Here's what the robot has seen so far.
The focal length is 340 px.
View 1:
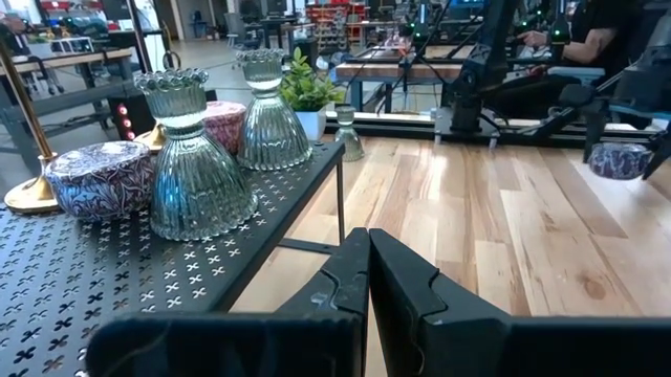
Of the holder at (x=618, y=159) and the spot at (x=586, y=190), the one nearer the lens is the holder at (x=618, y=159).
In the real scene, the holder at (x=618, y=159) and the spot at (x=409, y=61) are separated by 1.36m, point to point.
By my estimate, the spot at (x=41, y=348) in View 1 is 0.15m from the camera.
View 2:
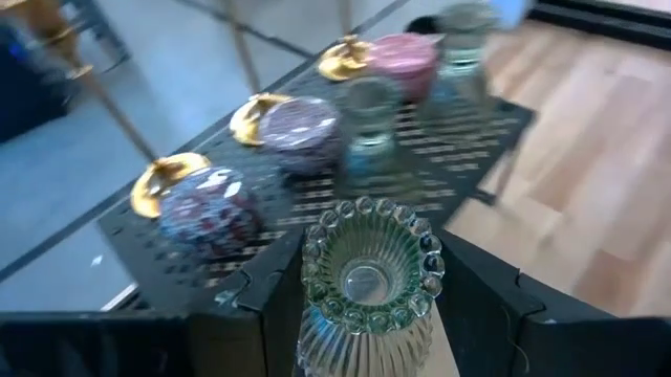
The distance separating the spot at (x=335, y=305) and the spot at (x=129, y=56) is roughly 3.26m.
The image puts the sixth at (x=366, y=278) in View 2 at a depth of 0.11m.
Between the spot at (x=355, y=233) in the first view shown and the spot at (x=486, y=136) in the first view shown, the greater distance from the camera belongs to the spot at (x=486, y=136) in the first view shown.
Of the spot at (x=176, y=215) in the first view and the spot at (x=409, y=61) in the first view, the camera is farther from the spot at (x=409, y=61) in the first view.
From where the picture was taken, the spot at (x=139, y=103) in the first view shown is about 3.31m away.
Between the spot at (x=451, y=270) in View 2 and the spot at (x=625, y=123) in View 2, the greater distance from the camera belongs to the spot at (x=625, y=123) in View 2.
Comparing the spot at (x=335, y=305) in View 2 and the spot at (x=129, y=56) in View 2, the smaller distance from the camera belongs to the spot at (x=335, y=305) in View 2.
